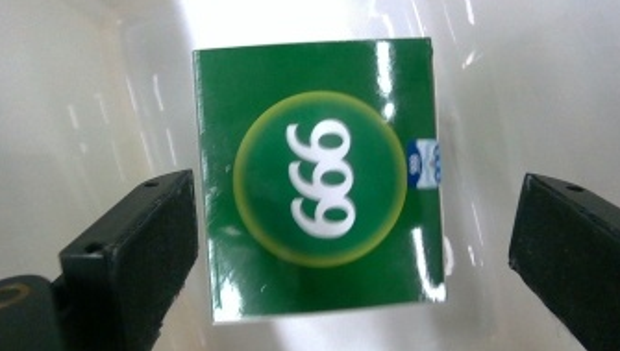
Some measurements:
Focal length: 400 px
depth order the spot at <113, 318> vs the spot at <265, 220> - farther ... The spot at <265, 220>
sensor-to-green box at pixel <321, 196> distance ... 13 centimetres
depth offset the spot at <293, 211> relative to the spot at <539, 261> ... 4 centimetres
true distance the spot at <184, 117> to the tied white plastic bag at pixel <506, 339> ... No tied white plastic bag in view
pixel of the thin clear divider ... Not in the image
